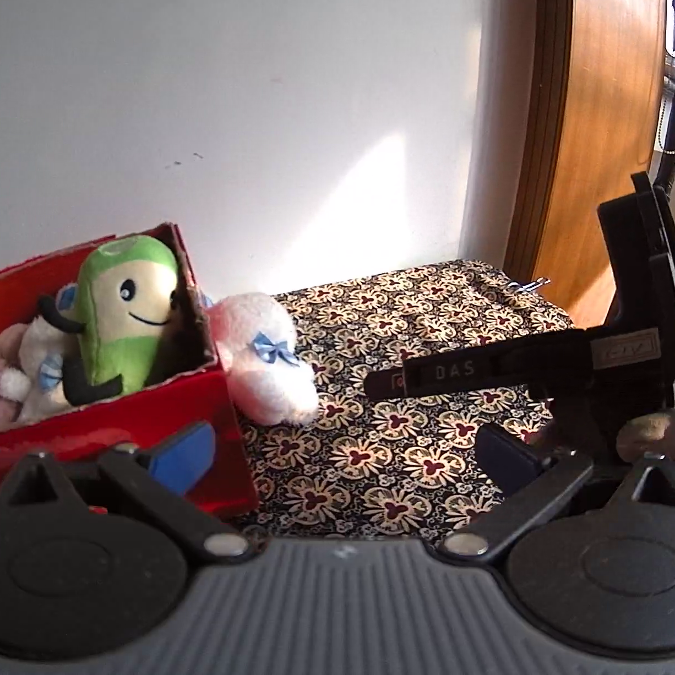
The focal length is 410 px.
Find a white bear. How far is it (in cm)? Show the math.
Position in the image: (270, 367)
Edge pixels: (244, 293), (284, 424)
Span in pixels = √((284 − 244)² + (424 − 293)²) = 137 px
Real span ≈ 10.9 cm
Distance = focal length × real span / span in pixels = 410 × 10.9 / 137 = 32.6 cm
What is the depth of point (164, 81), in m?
0.316
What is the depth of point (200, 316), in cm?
21.0
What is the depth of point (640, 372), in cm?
13.3
